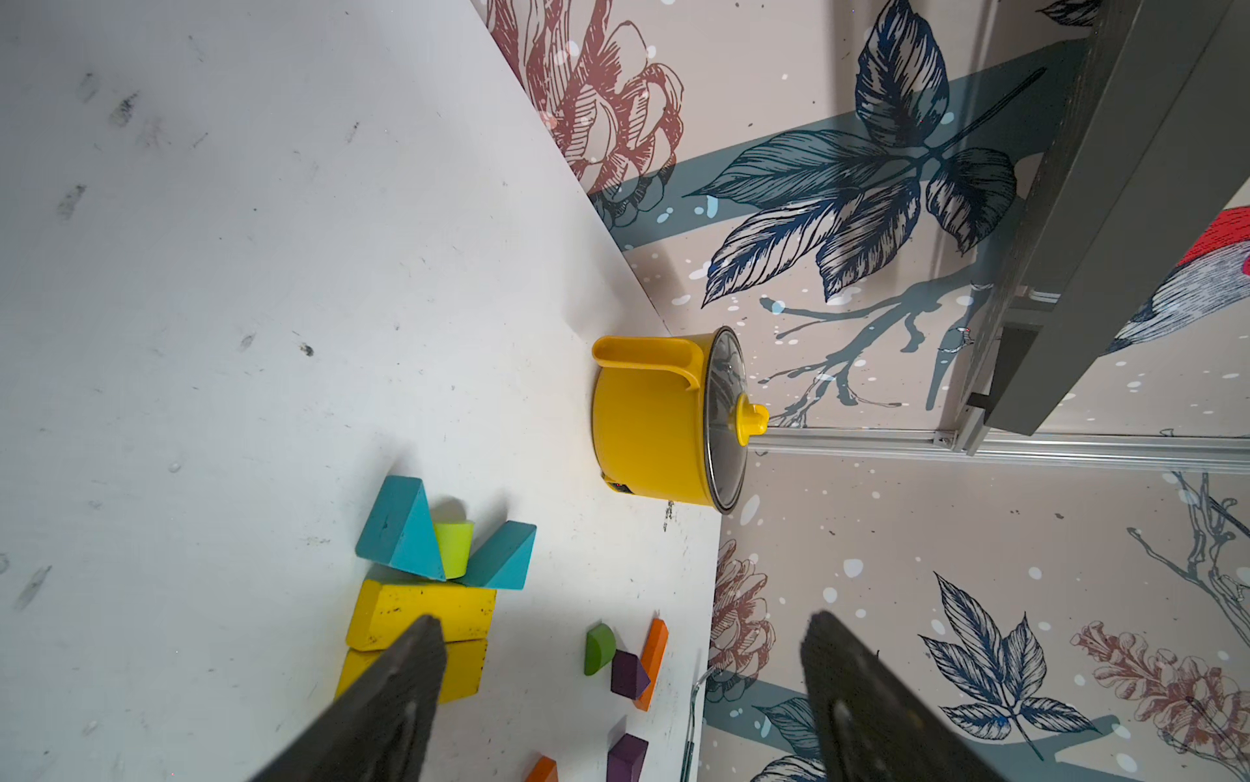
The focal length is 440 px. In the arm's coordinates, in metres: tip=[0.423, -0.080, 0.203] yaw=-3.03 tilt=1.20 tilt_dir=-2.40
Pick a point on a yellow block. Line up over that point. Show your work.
Yellow block: pixel (392, 604)
Going straight down, the gripper lands at: (201, 542)
Error right in the image ≈ 0.075 m
Error up in the image ≈ -0.044 m
Image right, in the arm's axes = (cos(yaw), sin(yaw)) = (cos(-3.03), sin(-3.03)) = (-0.994, -0.111)
Image up, in the arm's axes = (-sin(yaw), cos(yaw)) = (0.111, -0.994)
Move = error right × image right + error up × image up = 0.075 × (-0.994, -0.111) + (-0.044) × (0.111, -0.994) = (-0.079, 0.035) m
New position = tip + move = (0.423, -0.080) + (-0.079, 0.035) = (0.344, -0.045) m
Length of the move = √((-0.079)² + 0.035²) = 0.086 m
Lined up already (within 0.02 m)? 0.086 ≥ 0.02, so no
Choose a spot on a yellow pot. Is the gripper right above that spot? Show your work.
Yellow pot: pixel (674, 419)
Going straight down, the gripper lands at: (201, 542)
Error right in the image ≈ 0.278 m
Error up in the image ≈ 0.052 m
Image right, in the arm's axes = (cos(yaw), sin(yaw)) = (cos(-3.03), sin(-3.03)) = (-0.994, -0.111)
Image up, in the arm's axes = (-sin(yaw), cos(yaw)) = (0.111, -0.994)
Move = error right × image right + error up × image up = 0.278 × (-0.994, -0.111) + 0.052 × (0.111, -0.994) = (-0.271, -0.083) m
New position = tip + move = (0.423, -0.080) + (-0.271, -0.083) = (0.152, -0.163) m
Length of the move = √((-0.271)² + (-0.083)²) = 0.283 m
Lined up (within 0.02 m)? 0.283 ≥ 0.02, so no
